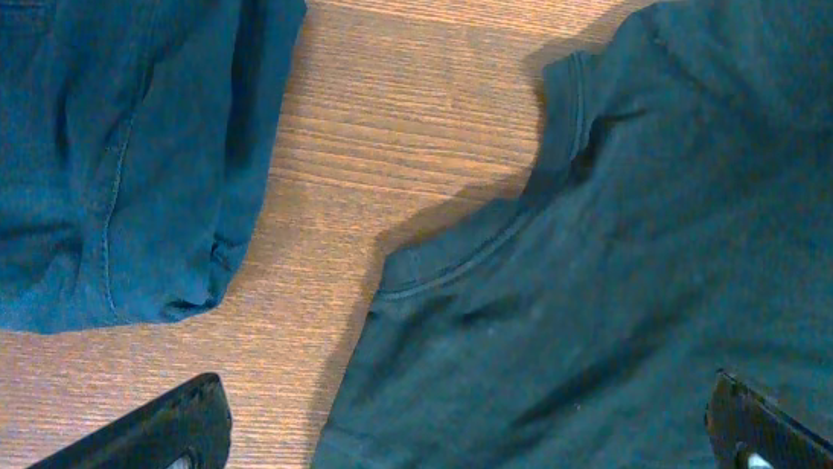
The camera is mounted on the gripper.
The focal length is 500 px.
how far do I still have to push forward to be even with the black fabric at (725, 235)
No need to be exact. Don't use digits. eighteen centimetres
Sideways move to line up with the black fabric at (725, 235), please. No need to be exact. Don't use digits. right fourteen centimetres
